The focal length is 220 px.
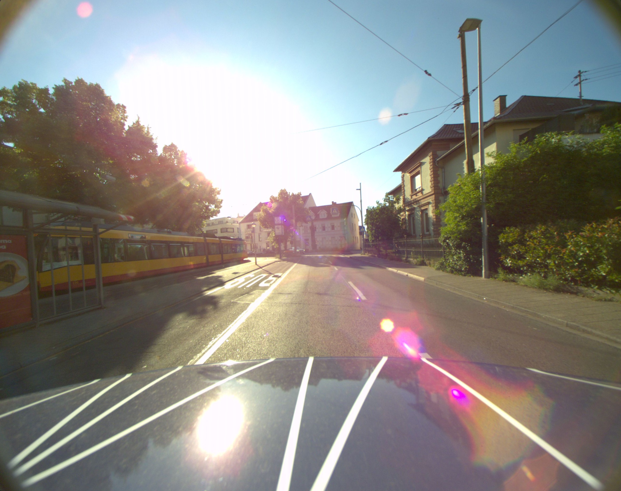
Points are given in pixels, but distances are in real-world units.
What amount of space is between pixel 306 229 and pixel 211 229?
37.6 meters

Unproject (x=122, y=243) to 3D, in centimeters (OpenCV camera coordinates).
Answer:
(-1250, -31, 1441)

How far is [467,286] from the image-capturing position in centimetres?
725

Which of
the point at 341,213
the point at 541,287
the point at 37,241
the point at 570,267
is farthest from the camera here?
the point at 341,213

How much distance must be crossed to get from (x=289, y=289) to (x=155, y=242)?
48.5ft

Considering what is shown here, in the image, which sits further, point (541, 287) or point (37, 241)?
point (541, 287)

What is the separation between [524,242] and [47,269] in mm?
11970

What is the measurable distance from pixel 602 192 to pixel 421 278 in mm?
5881

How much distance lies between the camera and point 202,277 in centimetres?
1398

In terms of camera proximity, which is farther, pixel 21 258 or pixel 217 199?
pixel 217 199

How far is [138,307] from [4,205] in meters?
3.67

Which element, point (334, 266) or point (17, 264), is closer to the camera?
point (17, 264)

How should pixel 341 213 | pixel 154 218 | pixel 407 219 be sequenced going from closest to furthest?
pixel 407 219 → pixel 154 218 → pixel 341 213

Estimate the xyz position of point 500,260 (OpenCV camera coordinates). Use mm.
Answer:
(6478, 445, 7496)

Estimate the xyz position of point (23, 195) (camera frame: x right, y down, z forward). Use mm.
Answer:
(-16882, -3082, 12765)

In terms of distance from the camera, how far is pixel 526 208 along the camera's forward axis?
7.16 metres

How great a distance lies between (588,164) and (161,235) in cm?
2132

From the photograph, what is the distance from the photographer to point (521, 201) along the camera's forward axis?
746 cm

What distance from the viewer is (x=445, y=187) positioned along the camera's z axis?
52.6 feet

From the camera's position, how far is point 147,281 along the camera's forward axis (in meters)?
12.8

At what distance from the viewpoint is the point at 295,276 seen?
12020 millimetres

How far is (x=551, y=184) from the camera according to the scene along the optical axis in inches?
273

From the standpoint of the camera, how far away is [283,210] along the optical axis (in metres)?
36.0
